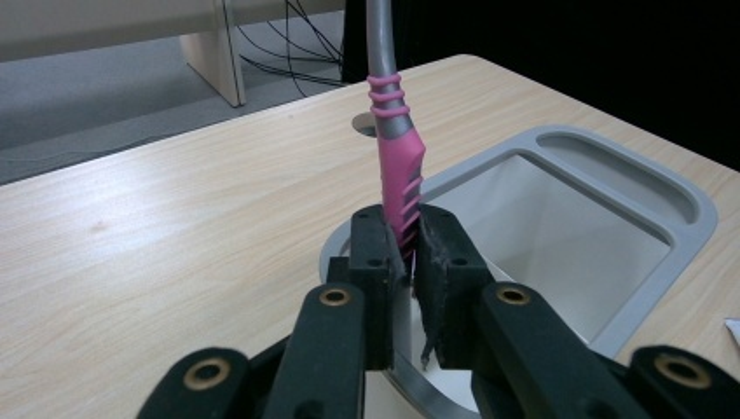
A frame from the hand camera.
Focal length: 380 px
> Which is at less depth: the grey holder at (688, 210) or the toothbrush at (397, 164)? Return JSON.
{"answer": "toothbrush"}
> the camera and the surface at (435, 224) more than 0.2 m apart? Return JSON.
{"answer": false}
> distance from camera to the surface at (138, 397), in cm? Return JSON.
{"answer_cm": 18}
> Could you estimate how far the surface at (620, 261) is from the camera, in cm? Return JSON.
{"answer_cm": 16}
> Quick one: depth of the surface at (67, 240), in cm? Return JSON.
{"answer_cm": 25}
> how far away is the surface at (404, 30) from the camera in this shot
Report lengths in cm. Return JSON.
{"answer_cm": 121}
